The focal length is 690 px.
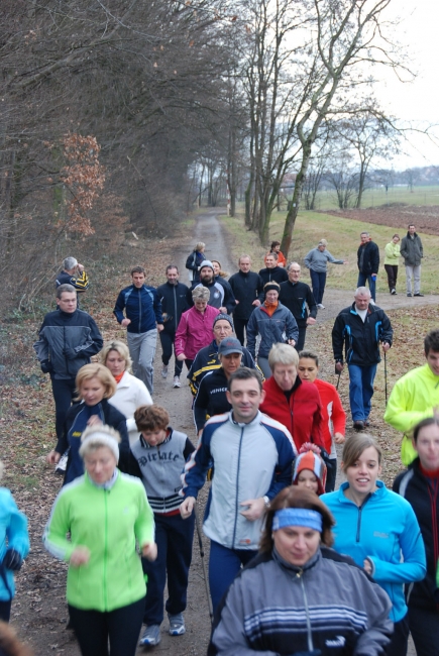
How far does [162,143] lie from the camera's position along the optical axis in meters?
35.5

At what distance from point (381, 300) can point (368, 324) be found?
41.0 feet

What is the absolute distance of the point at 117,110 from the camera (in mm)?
25266

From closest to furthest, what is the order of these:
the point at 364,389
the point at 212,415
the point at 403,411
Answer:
the point at 403,411 < the point at 212,415 < the point at 364,389

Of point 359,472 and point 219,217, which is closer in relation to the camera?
point 359,472

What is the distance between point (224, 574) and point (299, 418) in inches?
58.3

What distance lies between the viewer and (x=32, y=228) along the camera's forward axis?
1727 cm

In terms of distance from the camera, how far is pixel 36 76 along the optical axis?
15.6m

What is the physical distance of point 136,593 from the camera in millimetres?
3973

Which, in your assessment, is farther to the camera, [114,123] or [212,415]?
[114,123]

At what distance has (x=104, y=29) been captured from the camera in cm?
1648

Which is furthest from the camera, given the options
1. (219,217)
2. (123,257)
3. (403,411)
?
(219,217)

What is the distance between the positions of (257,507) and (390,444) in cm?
581

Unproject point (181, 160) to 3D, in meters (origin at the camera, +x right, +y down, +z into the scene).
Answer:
(-2.56, -11.13, 45.78)

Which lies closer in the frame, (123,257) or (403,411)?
(403,411)

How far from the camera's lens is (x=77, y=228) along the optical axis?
19141mm

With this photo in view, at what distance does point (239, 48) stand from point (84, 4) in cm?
984

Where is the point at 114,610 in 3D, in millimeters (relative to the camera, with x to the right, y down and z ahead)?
(-593, 1594, 3883)

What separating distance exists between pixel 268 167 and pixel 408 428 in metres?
34.2

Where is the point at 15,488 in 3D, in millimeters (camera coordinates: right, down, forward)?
(-2374, 1874, 8000)

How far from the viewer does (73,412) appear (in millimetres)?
5602

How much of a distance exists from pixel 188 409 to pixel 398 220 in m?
50.7

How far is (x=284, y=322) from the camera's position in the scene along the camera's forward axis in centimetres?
991
